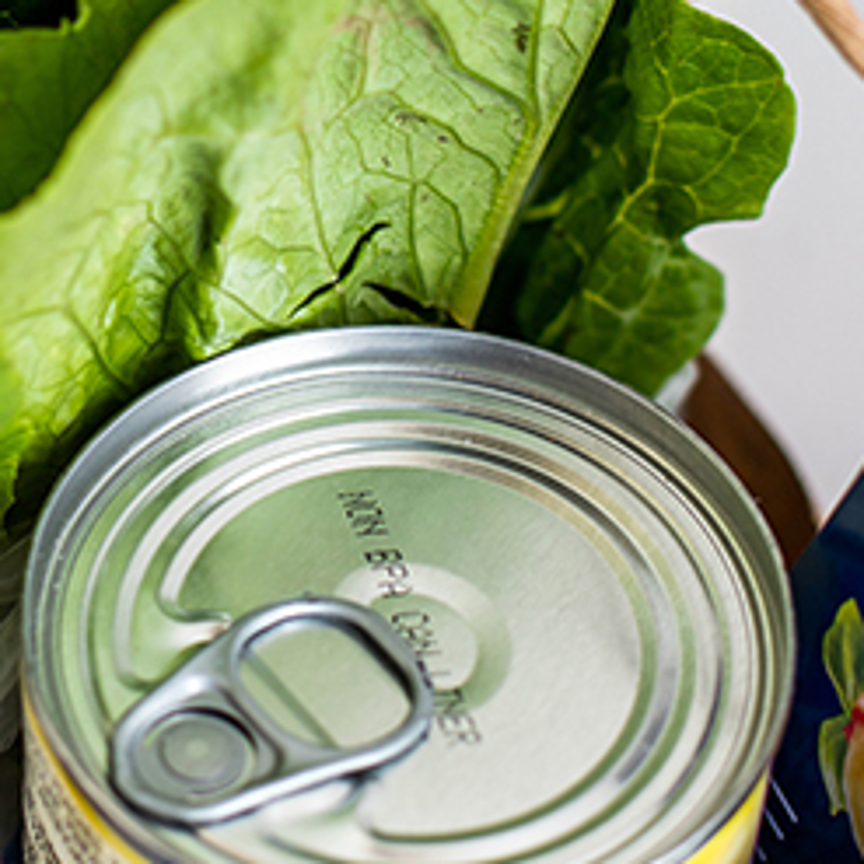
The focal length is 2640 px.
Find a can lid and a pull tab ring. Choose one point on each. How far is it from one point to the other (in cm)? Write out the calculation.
Can lid: pixel (473, 575), depth ≈ 26.3 cm
Pull tab ring: pixel (236, 729), depth ≈ 24.7 cm
Offset in the image plane ≈ 2.8 cm
Depth offset = 26.3 - 24.7 = 1.6 cm
Total distance = √(offset in the image plane² + depth offset²) = √(2.8² + 1.6²) = 3.2 cm
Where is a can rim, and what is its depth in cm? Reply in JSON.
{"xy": [459, 369], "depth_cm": 28.0}
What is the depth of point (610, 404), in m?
0.275
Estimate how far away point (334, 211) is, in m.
0.274
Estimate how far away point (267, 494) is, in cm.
27.2
